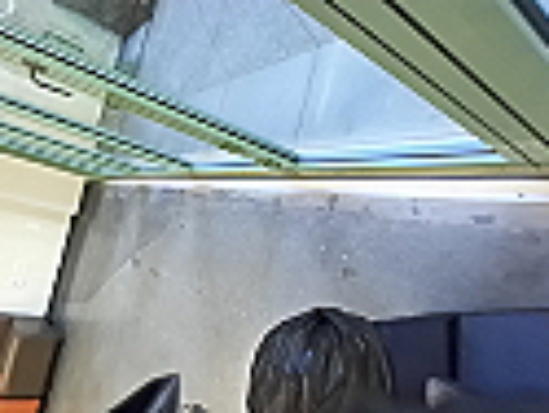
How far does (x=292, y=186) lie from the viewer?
1.72 metres

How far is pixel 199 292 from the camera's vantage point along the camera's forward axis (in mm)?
2085

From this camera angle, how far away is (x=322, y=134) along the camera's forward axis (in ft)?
5.15

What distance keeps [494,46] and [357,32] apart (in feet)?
0.61

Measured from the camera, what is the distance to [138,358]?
245.6 centimetres

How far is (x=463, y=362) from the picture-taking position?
84.0 centimetres

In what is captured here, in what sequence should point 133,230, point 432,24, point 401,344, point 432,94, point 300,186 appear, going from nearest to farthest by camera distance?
point 432,24, point 432,94, point 401,344, point 300,186, point 133,230

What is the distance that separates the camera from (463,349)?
848mm

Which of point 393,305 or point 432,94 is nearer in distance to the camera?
point 432,94

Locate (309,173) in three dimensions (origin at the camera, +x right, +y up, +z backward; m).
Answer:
(0.139, 0.133, -1.617)

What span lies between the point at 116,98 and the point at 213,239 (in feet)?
3.50

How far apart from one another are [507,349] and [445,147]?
22.80 inches

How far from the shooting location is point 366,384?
0.68m

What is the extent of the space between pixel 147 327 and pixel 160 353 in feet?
0.90

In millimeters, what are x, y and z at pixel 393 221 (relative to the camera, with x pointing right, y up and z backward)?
(375, -49, -1290)

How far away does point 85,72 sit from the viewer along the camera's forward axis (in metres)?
1.11

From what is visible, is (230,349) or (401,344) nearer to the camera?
(401,344)

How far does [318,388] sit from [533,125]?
62.7 cm

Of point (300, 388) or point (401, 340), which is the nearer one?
point (300, 388)

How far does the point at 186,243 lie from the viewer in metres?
2.34

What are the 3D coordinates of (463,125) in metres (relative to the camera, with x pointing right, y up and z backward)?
(0.380, 0.165, -0.829)

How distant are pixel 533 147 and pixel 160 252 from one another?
7.219ft

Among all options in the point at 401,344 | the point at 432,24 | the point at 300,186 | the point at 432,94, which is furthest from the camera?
the point at 300,186
